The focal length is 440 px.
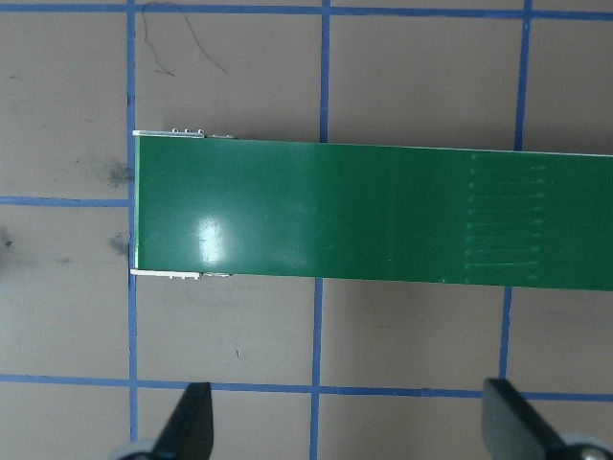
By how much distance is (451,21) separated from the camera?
1.766 ft

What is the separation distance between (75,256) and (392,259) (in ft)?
1.316

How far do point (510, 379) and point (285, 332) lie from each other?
29.6 centimetres

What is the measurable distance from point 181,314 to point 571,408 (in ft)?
1.705

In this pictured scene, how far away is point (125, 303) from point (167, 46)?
1.079 feet

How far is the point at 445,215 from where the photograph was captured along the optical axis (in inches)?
19.28

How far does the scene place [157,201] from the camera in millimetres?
494

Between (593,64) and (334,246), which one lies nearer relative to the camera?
(334,246)

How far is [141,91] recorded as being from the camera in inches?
21.74

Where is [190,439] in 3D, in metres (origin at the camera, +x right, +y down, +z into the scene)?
(-0.032, 0.056, 0.118)

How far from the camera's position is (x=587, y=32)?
53.6 centimetres

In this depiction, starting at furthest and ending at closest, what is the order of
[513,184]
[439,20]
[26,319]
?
[26,319], [439,20], [513,184]

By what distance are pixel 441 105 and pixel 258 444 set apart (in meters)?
0.495

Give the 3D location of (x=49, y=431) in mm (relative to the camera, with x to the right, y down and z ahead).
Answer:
(-351, 273, 588)

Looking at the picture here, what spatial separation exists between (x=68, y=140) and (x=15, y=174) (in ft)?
0.270

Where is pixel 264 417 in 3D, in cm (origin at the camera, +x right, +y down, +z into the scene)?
(-6.2, 24.9, 58.1)

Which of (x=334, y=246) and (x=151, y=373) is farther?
(x=151, y=373)

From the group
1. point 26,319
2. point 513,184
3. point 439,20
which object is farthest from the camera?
point 26,319

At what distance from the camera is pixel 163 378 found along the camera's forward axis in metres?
0.579

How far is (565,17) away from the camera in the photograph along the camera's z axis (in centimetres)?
53.6

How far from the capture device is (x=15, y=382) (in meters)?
0.583

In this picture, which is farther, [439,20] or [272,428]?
[272,428]

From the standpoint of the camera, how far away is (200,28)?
545mm
